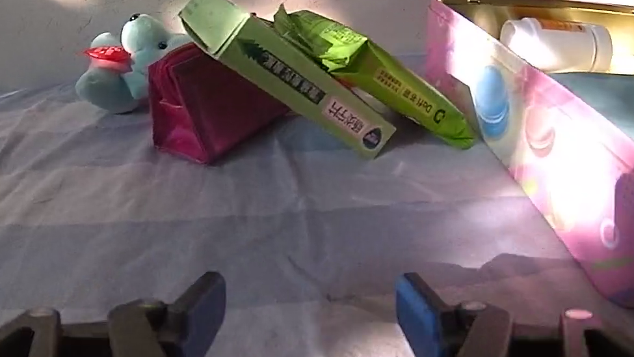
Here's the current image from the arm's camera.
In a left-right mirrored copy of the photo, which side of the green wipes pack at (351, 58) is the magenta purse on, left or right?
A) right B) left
A) right
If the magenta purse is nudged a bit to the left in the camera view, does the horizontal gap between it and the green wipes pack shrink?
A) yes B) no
B) no
